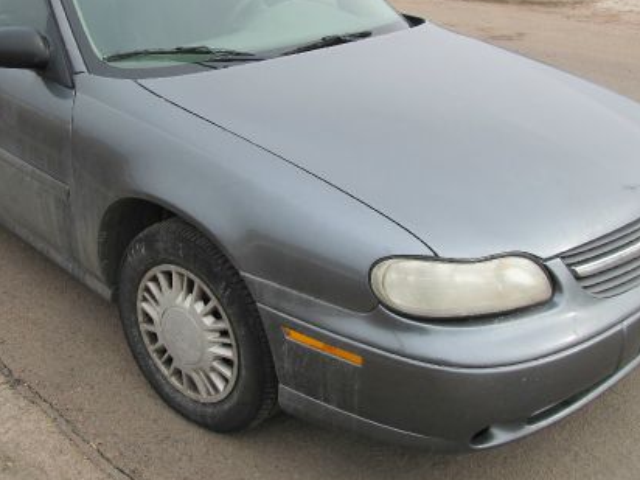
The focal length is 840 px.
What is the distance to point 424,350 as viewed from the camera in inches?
85.0

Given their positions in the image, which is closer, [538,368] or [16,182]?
[538,368]

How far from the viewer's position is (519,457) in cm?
276

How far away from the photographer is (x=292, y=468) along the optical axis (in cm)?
268

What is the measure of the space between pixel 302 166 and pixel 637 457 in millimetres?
1443

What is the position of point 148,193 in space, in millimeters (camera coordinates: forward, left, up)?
(2611, 542, 147)

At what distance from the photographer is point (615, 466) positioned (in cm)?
273

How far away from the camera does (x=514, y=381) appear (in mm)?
2187

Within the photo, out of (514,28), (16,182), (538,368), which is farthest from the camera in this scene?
(514,28)

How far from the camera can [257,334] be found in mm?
2469

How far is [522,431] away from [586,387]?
221 millimetres

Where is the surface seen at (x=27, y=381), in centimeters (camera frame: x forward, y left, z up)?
(305, 108, -52)

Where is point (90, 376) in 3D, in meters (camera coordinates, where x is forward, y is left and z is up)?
(3.09, 0.85, -0.51)

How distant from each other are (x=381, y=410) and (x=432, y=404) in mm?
149

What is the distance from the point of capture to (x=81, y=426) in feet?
9.25

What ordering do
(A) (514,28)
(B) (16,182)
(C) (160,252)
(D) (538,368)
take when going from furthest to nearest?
(A) (514,28) → (B) (16,182) → (C) (160,252) → (D) (538,368)

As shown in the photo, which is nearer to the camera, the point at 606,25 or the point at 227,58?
the point at 227,58

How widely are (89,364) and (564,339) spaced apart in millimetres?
1785

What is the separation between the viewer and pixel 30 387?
3014mm

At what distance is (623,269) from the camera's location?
8.04 ft

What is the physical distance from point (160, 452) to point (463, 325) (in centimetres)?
113

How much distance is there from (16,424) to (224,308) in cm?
90
